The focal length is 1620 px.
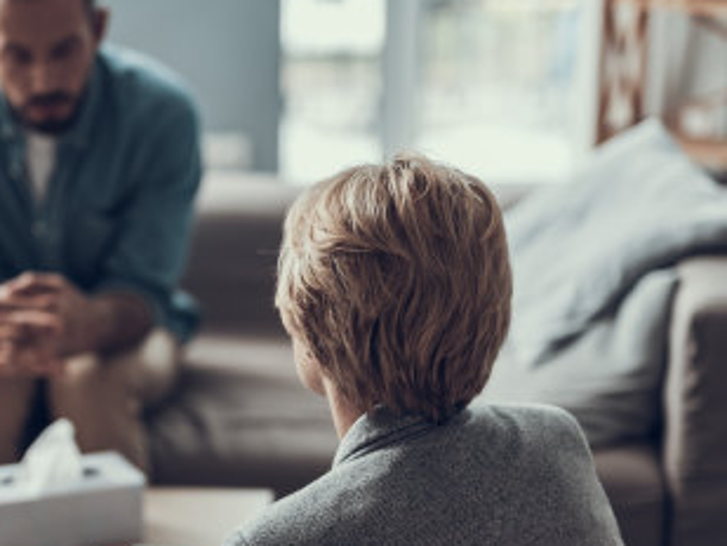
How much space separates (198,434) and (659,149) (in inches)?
36.4

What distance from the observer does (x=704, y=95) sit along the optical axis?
4.71 metres

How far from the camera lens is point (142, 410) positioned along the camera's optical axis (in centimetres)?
253

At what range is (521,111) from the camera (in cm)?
490

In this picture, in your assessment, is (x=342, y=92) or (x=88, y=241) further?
(x=342, y=92)

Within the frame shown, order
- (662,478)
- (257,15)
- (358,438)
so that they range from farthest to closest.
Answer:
(257,15)
(662,478)
(358,438)

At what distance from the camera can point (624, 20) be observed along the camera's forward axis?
15.2ft

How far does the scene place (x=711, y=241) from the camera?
2.47 m

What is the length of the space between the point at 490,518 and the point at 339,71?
143 inches

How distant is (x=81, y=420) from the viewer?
2334 millimetres

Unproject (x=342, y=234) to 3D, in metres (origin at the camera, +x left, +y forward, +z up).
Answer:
(0.01, 1.10, 0.03)

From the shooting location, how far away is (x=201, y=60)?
431 cm

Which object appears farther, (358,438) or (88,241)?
(88,241)

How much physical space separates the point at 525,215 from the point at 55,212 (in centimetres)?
80

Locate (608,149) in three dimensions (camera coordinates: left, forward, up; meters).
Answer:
(-0.42, 2.87, 0.21)

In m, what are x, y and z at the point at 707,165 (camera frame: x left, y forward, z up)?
(-0.95, 4.61, 0.30)

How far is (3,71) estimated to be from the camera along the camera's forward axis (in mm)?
2441

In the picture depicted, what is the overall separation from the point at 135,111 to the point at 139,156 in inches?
2.9

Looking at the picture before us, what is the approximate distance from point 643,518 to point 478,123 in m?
2.70

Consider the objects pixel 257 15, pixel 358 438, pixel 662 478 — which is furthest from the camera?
pixel 257 15

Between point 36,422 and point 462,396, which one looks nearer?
point 462,396

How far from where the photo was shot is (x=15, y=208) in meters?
2.60

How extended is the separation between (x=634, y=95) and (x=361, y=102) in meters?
0.77
